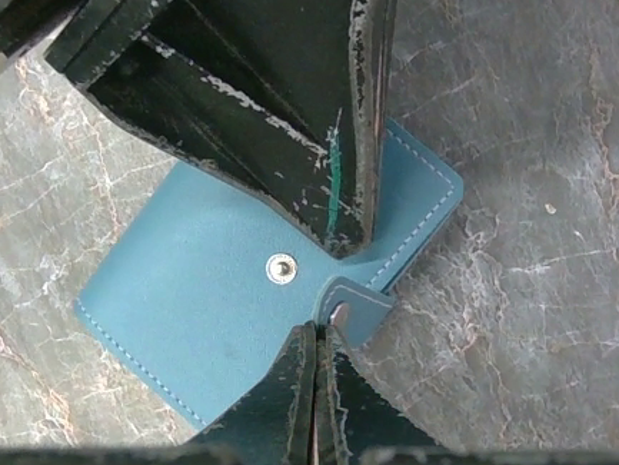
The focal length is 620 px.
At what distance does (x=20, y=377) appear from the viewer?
218mm

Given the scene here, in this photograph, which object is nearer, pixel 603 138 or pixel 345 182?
pixel 345 182

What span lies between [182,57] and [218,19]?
0.011 metres

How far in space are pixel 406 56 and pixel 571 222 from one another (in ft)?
0.244

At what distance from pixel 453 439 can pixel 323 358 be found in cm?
10.5

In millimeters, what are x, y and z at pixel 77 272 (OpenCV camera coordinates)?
(-80, 14, 215)

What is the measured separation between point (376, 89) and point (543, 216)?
93 mm

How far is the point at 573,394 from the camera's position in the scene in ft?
0.640

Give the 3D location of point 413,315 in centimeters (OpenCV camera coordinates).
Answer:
(3.4, 2.7, 20.1)

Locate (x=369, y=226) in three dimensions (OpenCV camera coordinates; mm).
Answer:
(15, -1, 157)

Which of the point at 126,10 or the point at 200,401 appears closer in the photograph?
the point at 126,10

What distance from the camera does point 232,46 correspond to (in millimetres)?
128

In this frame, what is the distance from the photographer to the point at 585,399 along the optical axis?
195mm

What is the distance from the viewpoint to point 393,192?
0.568ft

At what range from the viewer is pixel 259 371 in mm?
170

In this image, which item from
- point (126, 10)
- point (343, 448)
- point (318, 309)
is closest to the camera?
point (343, 448)

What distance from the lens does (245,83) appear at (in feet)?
0.426

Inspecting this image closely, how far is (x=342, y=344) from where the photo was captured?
125 millimetres

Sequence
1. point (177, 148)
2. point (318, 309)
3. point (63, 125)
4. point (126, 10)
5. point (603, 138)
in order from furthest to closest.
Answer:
point (63, 125)
point (603, 138)
point (318, 309)
point (177, 148)
point (126, 10)

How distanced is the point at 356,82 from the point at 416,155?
5.6cm

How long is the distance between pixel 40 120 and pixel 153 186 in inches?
1.81

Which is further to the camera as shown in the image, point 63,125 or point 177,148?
point 63,125

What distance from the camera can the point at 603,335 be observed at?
194mm
